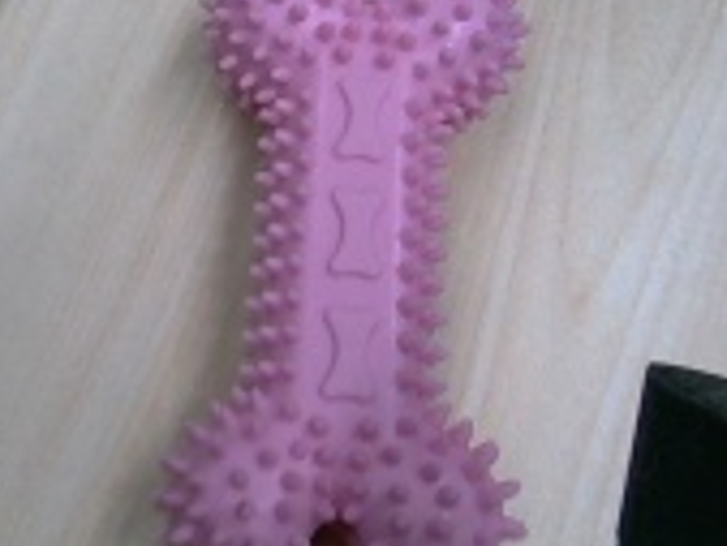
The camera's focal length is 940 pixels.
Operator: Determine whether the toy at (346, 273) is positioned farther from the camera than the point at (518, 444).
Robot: Nope
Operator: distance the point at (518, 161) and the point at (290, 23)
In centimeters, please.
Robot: ~5.7 centimeters
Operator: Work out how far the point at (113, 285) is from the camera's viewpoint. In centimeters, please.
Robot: ~17.5 centimeters
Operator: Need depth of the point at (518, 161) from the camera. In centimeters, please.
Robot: ~19.8 centimeters
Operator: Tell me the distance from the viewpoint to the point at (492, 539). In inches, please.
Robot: ~5.7 inches
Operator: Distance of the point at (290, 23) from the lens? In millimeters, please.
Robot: ~167 millimeters
